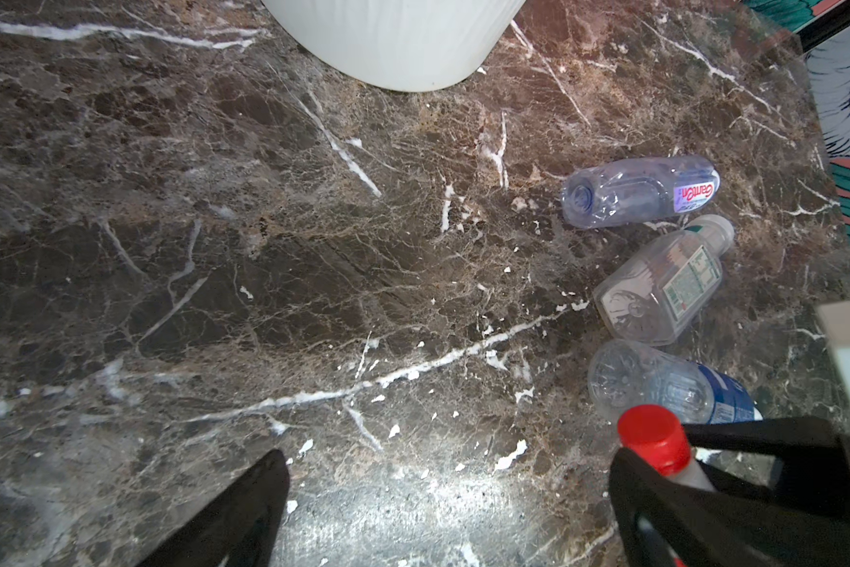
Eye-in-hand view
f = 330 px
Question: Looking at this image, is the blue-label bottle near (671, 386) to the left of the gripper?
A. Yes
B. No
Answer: B

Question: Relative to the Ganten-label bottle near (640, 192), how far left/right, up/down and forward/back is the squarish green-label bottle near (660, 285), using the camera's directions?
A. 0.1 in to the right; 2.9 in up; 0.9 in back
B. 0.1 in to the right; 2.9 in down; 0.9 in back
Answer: B

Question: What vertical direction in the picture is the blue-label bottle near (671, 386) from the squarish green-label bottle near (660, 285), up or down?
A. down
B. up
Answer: A

